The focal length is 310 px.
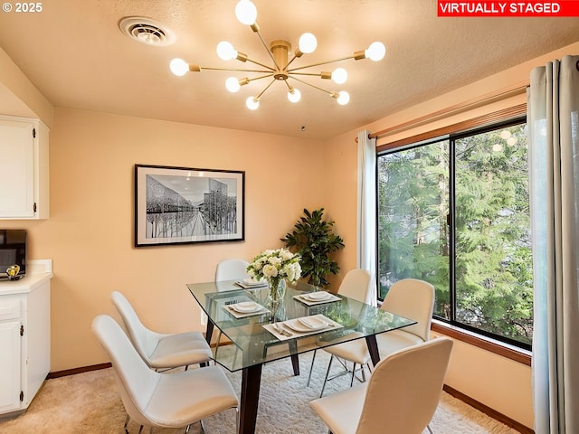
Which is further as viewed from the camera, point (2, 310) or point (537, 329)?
point (2, 310)

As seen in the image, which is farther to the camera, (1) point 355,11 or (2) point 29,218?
(2) point 29,218

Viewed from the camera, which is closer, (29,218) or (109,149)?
(29,218)

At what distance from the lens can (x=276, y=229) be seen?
3969mm

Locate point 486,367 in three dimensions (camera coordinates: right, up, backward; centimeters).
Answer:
(149, -114, -235)

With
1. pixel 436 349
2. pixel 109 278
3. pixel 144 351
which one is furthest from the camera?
pixel 109 278

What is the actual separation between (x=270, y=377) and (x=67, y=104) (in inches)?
124

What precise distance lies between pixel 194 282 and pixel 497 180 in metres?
3.07

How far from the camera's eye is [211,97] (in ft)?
8.81

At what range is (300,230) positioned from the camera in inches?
156

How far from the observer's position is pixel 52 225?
9.49 feet

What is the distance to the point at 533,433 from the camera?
6.67 ft

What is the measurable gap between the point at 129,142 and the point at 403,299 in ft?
9.97

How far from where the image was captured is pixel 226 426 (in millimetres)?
2180

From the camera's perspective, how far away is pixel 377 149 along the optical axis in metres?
3.42

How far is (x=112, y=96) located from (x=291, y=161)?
2.12 m

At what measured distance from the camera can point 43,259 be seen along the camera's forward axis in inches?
112

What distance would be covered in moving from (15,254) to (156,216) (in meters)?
1.19

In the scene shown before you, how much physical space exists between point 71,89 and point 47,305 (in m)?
1.91

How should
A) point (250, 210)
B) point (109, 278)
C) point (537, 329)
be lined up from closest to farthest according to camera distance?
point (537, 329), point (109, 278), point (250, 210)

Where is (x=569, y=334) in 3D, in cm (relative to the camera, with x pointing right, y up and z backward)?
(155, -65, -171)

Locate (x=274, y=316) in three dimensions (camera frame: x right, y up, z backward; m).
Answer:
(-0.10, -0.68, -2.13)

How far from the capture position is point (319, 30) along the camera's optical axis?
5.60 ft
